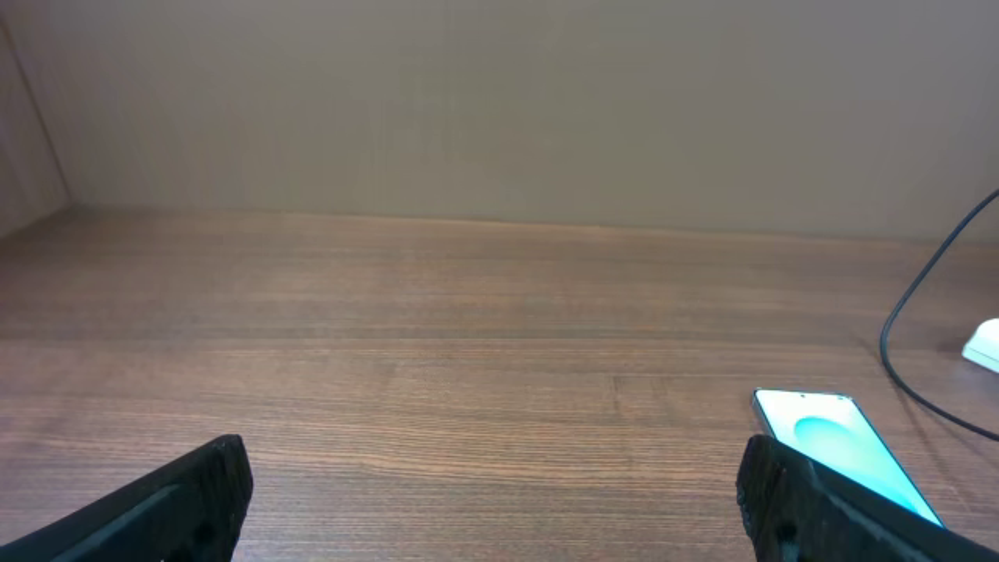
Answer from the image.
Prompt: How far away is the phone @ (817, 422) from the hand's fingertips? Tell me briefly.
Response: Roughly 32.8 cm.

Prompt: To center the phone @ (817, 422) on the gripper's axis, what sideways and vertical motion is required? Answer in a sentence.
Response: You'd move 21.3 cm to the right and 16.0 cm down.

